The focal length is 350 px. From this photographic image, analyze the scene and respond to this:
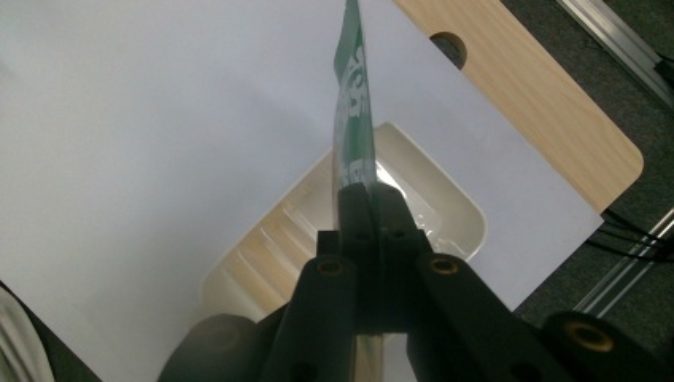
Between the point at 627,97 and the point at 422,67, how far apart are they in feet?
3.62

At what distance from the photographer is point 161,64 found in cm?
35.9

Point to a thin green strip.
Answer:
(353, 120)

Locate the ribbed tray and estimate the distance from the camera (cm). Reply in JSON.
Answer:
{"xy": [271, 245], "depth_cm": 35.2}

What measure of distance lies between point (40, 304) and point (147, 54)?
0.29 m

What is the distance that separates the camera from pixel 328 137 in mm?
361

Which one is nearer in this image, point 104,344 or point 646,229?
point 104,344

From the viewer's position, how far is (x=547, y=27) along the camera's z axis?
107.8 centimetres

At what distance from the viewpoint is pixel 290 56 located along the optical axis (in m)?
0.36

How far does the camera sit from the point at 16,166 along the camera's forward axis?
1.192ft

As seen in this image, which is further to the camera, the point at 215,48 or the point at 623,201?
the point at 623,201

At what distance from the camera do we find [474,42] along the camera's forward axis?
1.255ft

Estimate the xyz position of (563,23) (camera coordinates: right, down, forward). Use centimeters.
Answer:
(71.4, -52.6, 107.7)

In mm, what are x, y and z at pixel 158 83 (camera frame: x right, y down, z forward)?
(-186, -112, 359)

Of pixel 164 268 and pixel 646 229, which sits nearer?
pixel 164 268

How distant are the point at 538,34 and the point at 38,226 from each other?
51.30 inches

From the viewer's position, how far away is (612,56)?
3.512ft

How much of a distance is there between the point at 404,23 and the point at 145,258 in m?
0.37

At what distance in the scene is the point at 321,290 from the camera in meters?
0.07
